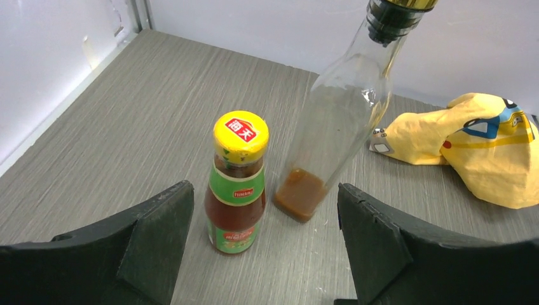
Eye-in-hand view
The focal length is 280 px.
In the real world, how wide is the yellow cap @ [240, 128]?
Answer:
1.2in
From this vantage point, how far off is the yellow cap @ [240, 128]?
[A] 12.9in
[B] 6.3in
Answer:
[B] 6.3in
